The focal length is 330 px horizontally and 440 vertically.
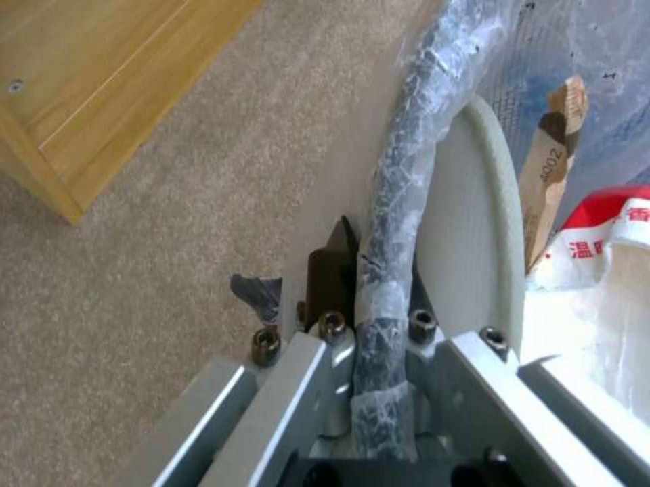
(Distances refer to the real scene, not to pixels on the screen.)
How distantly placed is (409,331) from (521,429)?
3.6 centimetres

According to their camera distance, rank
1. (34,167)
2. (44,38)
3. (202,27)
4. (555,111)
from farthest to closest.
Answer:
1. (202,27)
2. (44,38)
3. (34,167)
4. (555,111)

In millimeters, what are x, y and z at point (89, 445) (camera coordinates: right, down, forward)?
(-228, 148, 319)

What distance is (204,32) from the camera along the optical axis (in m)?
0.487

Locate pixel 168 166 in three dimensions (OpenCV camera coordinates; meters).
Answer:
(-0.209, -0.078, 0.447)

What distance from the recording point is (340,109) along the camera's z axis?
20.26 inches

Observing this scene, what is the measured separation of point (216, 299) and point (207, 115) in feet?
0.716

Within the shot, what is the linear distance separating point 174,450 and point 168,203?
1.334 feet

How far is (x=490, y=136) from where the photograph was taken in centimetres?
12.6

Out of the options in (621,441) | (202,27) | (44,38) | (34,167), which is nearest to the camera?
(621,441)

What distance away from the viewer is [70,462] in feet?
1.025

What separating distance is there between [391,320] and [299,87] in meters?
0.482

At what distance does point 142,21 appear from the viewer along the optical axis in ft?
1.349

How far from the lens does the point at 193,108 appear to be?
19.20 inches

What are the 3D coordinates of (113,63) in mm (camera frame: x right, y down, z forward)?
(-243, -156, 382)

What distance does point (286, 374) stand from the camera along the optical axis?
0.267 feet

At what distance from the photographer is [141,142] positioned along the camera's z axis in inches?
17.78

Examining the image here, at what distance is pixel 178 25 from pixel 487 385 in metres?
0.492

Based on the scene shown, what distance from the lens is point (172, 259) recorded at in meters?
0.400

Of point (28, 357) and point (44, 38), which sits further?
point (44, 38)

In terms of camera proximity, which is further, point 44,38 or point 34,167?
point 44,38

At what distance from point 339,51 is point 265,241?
29.6 cm

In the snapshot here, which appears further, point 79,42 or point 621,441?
point 79,42
